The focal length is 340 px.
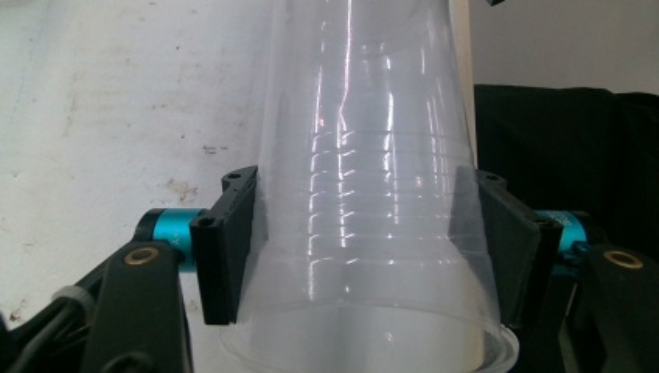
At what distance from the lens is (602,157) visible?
1.056 ft

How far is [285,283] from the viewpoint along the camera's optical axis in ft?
0.267

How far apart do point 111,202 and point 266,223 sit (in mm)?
171

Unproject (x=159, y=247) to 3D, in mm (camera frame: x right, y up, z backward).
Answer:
(-36, -13, -72)

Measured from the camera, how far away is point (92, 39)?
0.242 metres

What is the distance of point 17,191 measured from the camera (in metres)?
0.213

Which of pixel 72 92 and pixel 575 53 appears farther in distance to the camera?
pixel 575 53

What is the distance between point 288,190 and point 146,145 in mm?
172

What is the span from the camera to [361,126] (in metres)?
0.095

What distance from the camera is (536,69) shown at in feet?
3.163

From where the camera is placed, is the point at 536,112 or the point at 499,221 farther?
the point at 536,112

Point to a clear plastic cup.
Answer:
(366, 156)

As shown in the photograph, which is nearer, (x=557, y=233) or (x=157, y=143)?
(x=557, y=233)

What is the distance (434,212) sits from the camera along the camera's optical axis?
8.8cm

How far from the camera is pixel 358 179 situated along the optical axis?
0.088 metres

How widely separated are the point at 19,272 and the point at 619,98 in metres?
0.526

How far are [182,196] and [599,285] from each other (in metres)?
0.208

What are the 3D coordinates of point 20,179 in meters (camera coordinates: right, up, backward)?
(-0.198, 0.005, -0.215)
